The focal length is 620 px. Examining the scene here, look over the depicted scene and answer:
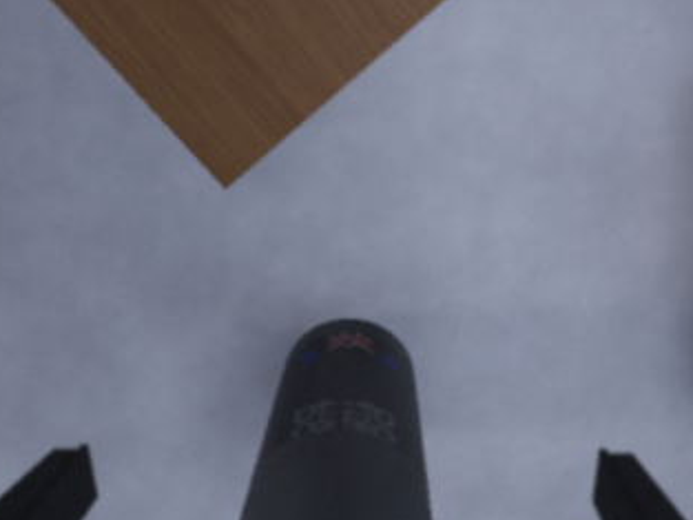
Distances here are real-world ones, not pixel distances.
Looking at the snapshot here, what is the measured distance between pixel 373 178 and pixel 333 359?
7.8cm

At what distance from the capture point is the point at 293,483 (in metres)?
0.180

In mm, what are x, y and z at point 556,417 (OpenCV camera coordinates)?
(103, 77, 293)

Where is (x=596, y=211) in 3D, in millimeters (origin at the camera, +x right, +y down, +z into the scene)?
(109, -21, 261)

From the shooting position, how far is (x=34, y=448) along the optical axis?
310 millimetres

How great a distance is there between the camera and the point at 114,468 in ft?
1.024

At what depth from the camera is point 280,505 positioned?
17.8 cm

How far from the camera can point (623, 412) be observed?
0.954 ft

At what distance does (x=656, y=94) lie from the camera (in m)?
0.246

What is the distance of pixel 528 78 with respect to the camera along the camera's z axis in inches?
9.71

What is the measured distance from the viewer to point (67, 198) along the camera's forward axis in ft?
0.889

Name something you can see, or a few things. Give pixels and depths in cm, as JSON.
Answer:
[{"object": "bottle", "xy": [337, 512], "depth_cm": 17.2}]
